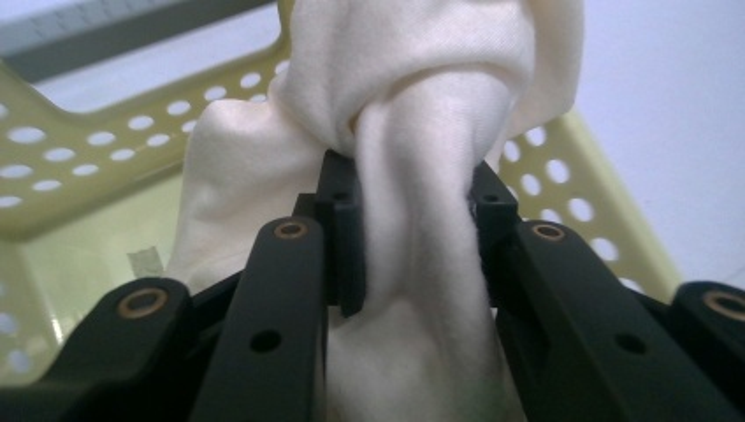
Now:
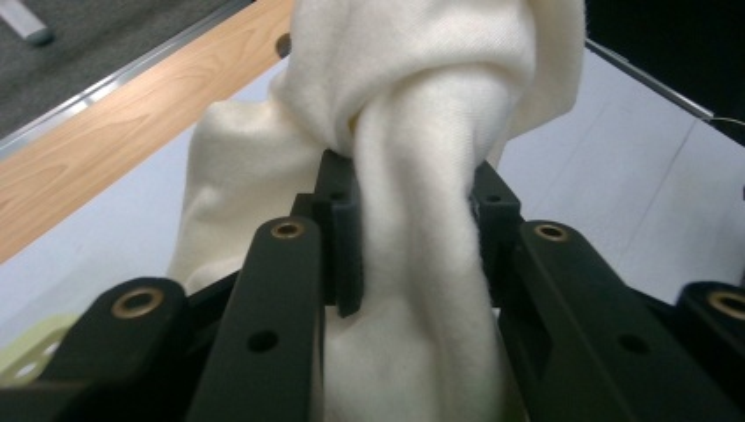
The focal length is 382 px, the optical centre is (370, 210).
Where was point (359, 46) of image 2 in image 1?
moved
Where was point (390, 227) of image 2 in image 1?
moved
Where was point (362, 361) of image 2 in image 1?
moved
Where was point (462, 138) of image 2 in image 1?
moved
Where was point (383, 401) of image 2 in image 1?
moved
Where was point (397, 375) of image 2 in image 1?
moved
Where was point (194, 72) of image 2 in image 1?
out of view
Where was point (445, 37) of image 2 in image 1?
moved
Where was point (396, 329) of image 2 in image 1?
moved
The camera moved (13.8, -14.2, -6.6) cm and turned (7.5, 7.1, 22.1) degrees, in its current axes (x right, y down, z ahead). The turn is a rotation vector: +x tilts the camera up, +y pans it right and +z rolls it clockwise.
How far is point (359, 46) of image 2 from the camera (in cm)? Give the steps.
Same point in image 1: it moved, so can't triangulate
Depth ≈ 9.9 cm
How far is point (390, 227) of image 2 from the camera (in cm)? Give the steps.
Same point in image 1: it moved, so can't triangulate
Depth ≈ 9.2 cm
